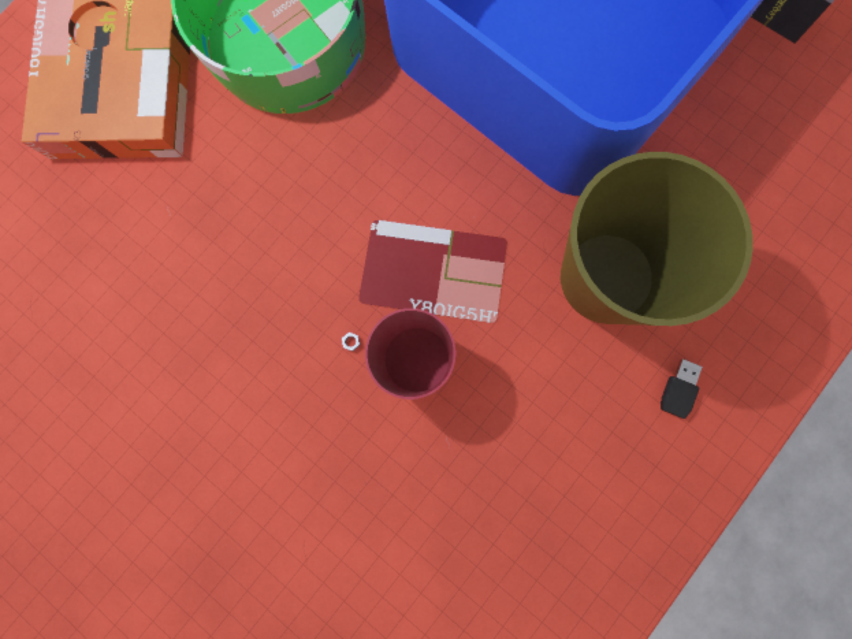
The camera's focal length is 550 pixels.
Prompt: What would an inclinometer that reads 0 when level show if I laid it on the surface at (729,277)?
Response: About 81°.

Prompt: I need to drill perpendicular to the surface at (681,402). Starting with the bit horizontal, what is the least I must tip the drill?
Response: About 88°.

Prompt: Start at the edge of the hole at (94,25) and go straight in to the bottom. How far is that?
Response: About 0.005m.

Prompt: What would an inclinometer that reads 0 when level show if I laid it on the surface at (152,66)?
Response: About 0°.

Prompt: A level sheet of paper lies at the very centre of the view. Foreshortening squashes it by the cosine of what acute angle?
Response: About 8°.

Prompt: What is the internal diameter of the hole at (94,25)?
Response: About 0.034m.

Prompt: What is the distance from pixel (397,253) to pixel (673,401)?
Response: About 0.186m.

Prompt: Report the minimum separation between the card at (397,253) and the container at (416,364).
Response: About 0.010m.

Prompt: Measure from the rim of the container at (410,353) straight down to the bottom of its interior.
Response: About 0.052m.

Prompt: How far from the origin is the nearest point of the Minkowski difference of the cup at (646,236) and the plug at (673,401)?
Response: About 0.035m.

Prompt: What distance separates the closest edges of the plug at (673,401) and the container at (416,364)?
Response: About 0.125m.

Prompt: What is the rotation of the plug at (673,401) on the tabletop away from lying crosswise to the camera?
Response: About 67°.

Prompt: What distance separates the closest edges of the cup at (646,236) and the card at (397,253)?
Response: About 0.034m.

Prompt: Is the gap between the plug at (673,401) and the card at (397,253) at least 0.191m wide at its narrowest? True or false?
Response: False.

